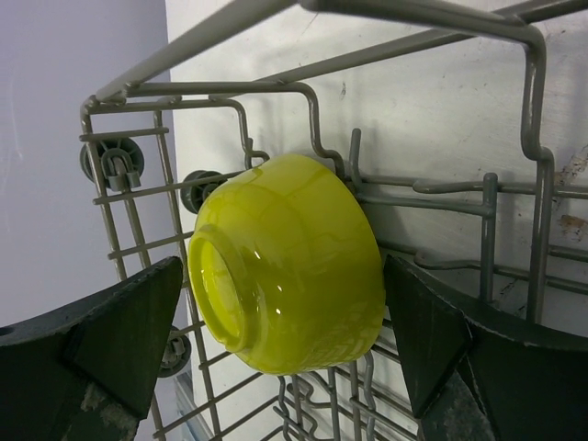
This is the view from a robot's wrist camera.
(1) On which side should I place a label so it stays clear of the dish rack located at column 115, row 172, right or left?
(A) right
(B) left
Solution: A
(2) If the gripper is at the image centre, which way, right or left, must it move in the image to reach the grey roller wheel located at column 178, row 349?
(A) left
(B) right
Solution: A
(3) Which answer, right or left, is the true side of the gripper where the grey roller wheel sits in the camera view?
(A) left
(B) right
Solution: A
